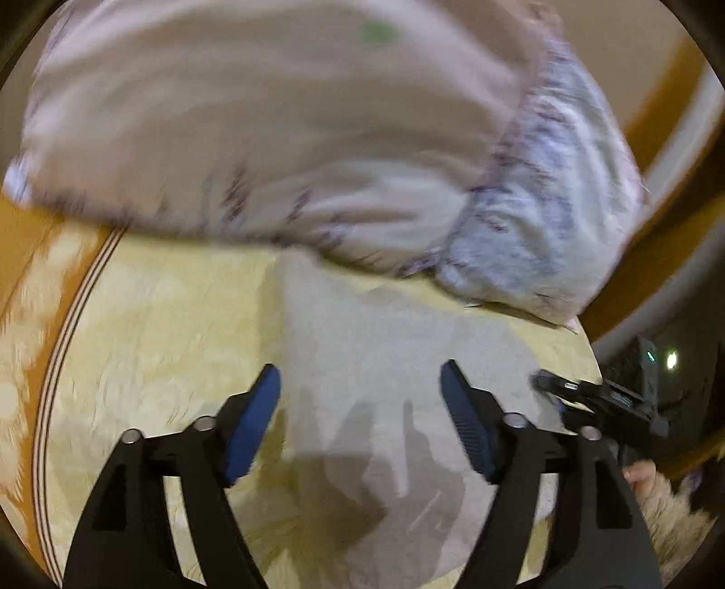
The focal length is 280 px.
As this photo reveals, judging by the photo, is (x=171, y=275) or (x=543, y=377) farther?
(x=543, y=377)

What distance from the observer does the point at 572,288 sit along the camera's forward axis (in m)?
0.361

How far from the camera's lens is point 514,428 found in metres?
0.067

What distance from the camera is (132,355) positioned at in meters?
0.142

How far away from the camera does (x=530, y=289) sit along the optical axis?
35.0 cm

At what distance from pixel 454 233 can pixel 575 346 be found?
0.426 meters

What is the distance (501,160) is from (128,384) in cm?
40.6

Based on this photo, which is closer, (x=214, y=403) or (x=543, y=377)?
(x=214, y=403)

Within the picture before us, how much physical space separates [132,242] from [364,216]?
0.226m

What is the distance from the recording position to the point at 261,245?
253mm

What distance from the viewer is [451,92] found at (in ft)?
0.560

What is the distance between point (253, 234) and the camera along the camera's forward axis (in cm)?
24.8

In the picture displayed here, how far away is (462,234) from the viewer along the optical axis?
0.320 meters

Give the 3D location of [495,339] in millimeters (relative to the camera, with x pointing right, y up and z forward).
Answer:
(146, -49, 278)

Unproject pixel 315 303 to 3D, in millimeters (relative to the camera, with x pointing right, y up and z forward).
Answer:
(-38, -8, 231)

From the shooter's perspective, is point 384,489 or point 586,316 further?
point 586,316

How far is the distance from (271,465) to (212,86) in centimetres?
24.7

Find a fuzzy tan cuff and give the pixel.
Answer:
[671, 517]
